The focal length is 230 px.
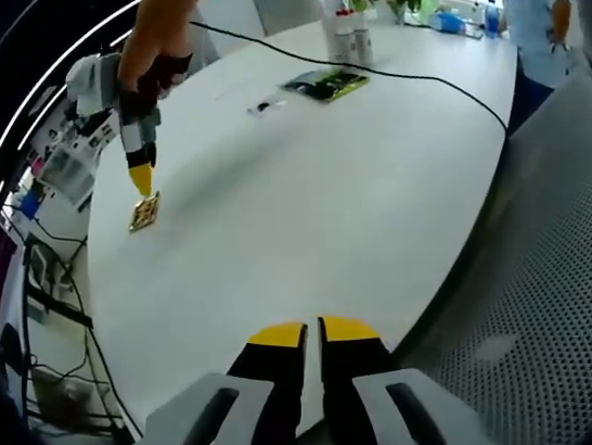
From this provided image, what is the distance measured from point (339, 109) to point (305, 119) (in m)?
0.054

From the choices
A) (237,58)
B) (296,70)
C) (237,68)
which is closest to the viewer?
(296,70)

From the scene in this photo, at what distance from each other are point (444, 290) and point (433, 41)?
726mm

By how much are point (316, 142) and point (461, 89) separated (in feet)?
0.931

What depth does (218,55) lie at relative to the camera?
2.068 metres

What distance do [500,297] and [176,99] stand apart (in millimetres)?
926

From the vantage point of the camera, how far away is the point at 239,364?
2.79 inches

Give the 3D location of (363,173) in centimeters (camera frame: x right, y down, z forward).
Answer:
(6.8, -5.0, 22.1)

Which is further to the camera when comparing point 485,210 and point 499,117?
point 499,117

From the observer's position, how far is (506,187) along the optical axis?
0.161 metres

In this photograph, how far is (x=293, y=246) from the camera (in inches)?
7.79

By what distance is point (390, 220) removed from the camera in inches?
7.25

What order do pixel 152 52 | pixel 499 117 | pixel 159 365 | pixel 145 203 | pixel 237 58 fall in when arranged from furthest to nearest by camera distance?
pixel 237 58 > pixel 145 203 > pixel 499 117 > pixel 159 365 > pixel 152 52

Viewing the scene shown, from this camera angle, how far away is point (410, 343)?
13.0cm

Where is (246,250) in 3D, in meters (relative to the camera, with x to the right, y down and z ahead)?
(-0.046, 0.026, 0.210)

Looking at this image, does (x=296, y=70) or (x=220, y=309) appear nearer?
(x=220, y=309)

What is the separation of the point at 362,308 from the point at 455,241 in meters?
0.094

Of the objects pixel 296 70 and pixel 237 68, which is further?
pixel 237 68

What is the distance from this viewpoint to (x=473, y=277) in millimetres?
137

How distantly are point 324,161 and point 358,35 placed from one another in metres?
0.302

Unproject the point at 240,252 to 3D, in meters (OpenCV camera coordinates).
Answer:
(-0.053, 0.028, 0.211)

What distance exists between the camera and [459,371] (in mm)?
104

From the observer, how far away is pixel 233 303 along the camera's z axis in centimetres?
18.4
